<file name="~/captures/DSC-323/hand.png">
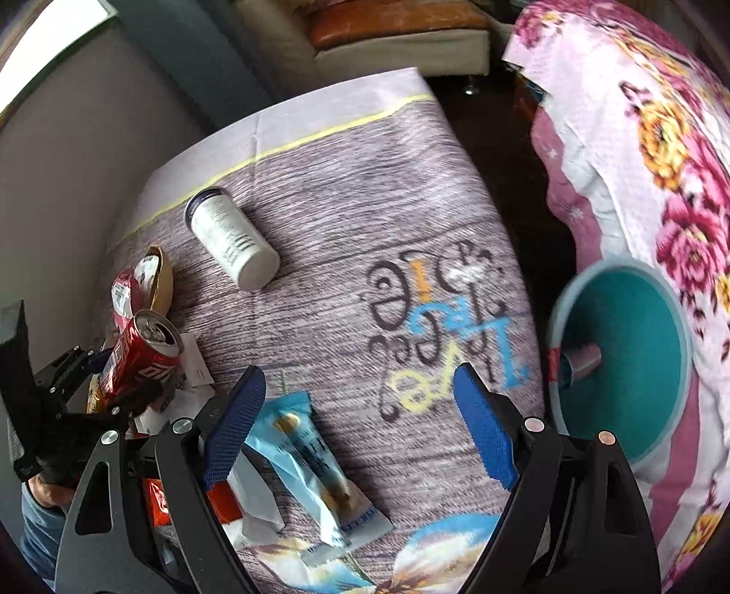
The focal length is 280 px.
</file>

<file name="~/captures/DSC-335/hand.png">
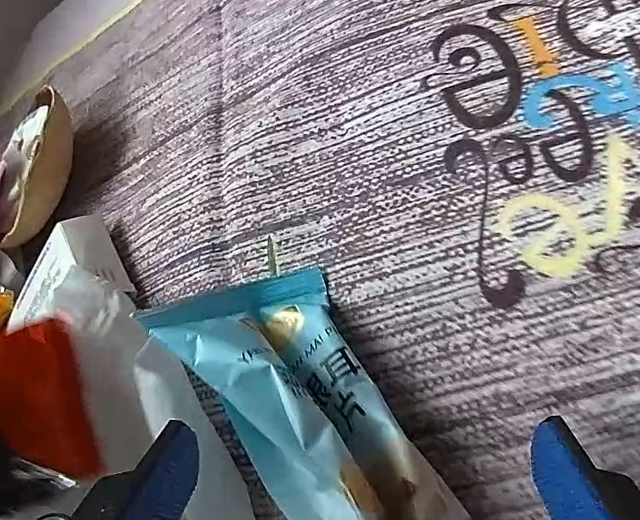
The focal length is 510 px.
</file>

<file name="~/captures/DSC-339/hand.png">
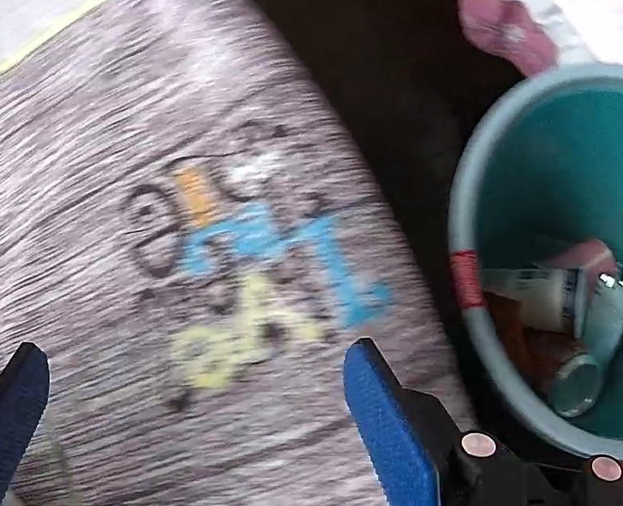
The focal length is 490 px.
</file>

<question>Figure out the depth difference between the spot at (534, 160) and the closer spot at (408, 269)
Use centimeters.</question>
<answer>11.6 centimetres farther.</answer>
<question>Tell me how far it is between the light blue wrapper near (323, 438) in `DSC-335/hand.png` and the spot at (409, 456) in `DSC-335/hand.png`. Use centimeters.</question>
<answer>Close to 2.4 centimetres.</answer>
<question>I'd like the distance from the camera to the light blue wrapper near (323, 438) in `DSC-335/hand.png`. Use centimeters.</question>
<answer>12.1 centimetres, roughly.</answer>
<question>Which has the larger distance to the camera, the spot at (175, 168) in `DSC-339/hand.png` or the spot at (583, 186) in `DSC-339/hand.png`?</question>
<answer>The spot at (583, 186) in `DSC-339/hand.png` is the more distant one.</answer>
